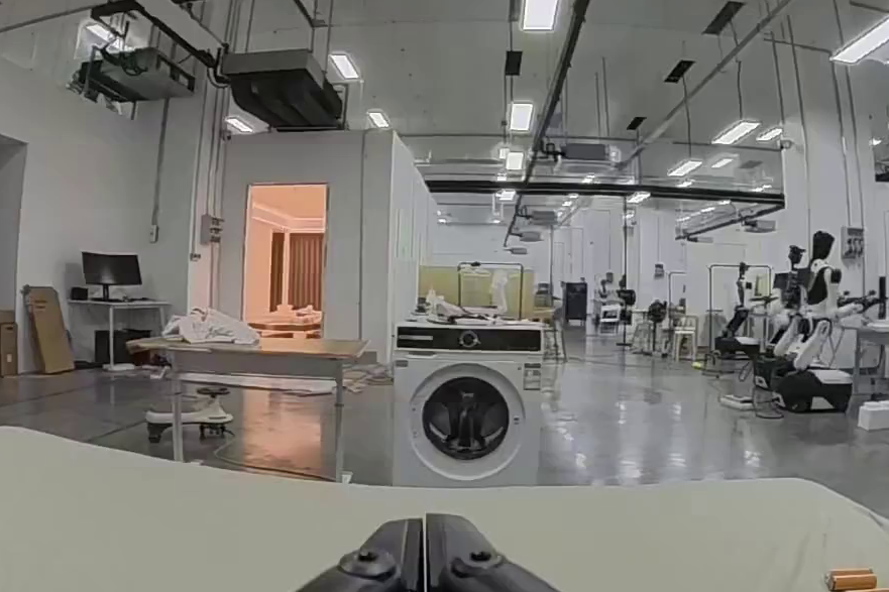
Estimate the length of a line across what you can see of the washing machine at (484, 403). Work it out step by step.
Real span ≈ 57.2 cm
Edge pixels: (394, 403), (536, 404)
Span in pixels = √((536 - 394)² + (404 - 403)²) = 142 px
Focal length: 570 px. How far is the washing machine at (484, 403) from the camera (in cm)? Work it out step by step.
Distance from the camera = focal length × real span / span in pixels = 570 × 57.2 / 142 = 229.6 cm
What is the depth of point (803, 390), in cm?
414.3
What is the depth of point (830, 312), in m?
4.211
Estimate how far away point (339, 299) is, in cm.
735.5
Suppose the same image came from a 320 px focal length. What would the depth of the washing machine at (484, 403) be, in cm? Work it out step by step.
Distance from the camera = focal length × real span / span in pixels = 320 × 57.2 / 142 = 128.9 cm
